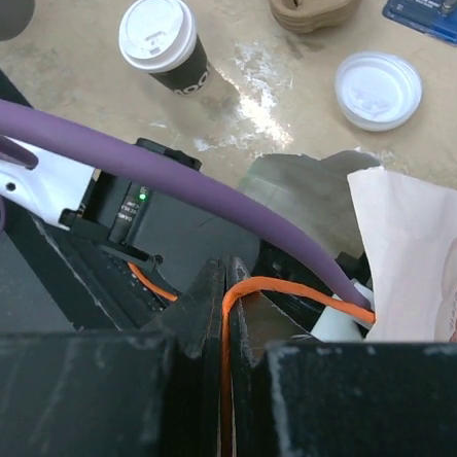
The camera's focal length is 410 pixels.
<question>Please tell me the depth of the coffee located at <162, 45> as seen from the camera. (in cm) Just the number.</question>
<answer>42.6</answer>
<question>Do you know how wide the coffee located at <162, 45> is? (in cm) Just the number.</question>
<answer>11.1</answer>
